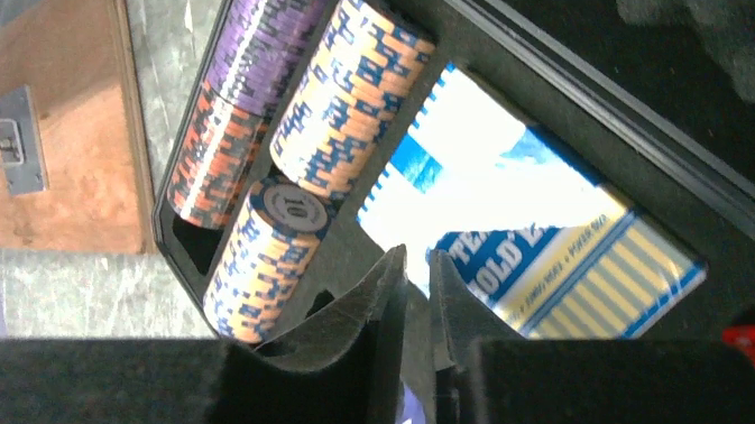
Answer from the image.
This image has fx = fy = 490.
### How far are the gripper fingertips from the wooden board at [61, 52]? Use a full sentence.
From the end effector fingertips to the wooden board it is 16.7 in.

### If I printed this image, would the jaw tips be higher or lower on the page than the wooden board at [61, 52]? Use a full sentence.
In the image, the jaw tips appear lower than the wooden board at [61, 52].

